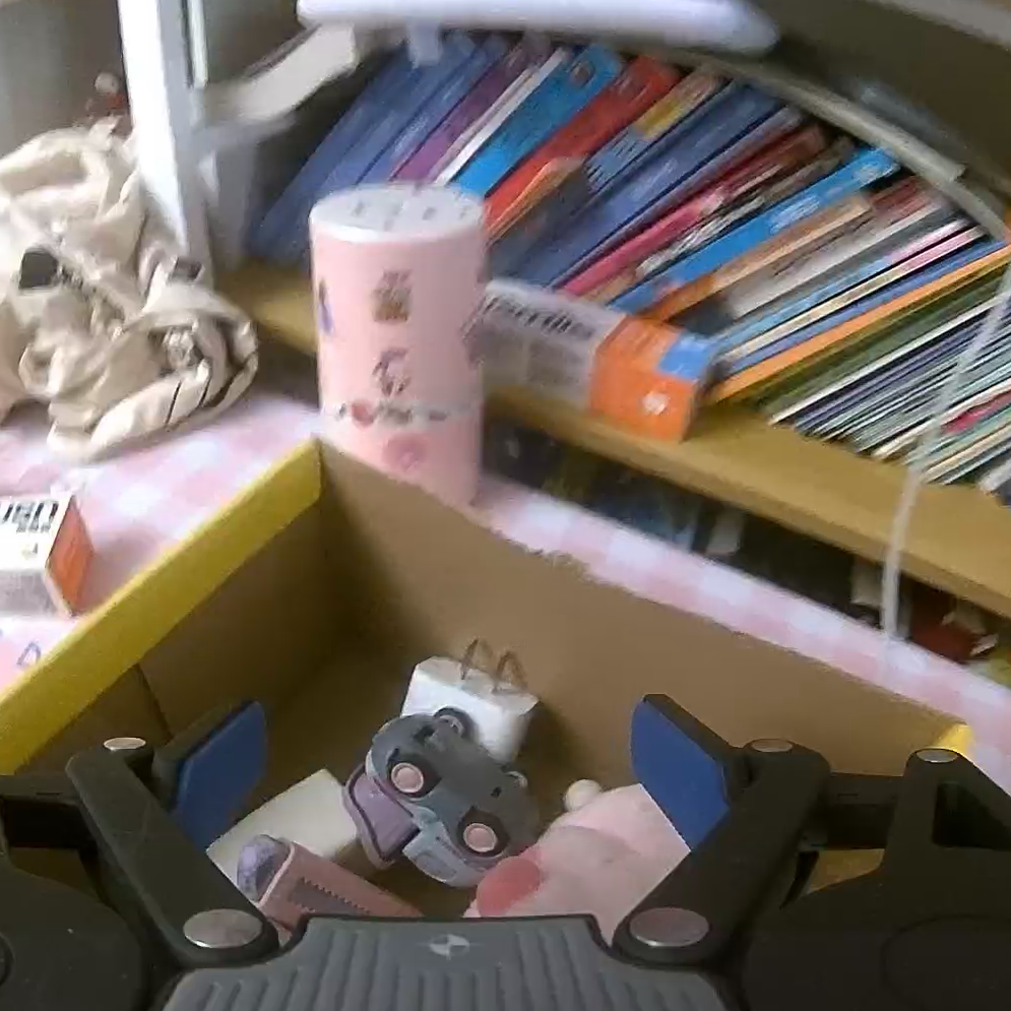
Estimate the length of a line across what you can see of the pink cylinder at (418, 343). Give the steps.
Real size: about 7.6 cm
Edge pixels: (316, 341), (477, 345)
Apparent size = sqrt((477 - 316)^2 + (345 - 341)^2) = 161 px
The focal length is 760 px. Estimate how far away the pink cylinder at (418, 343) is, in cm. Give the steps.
Distance from the camera = focal length * real size / apparent size = 760 * 7.6 / 161 = 35.9 cm
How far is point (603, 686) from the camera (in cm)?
24.9
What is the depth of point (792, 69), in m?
0.304
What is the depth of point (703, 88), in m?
0.331
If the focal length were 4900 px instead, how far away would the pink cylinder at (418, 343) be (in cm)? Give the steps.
Distance from the camera = focal length * real size / apparent size = 4900 * 7.6 / 161 = 231.3 cm
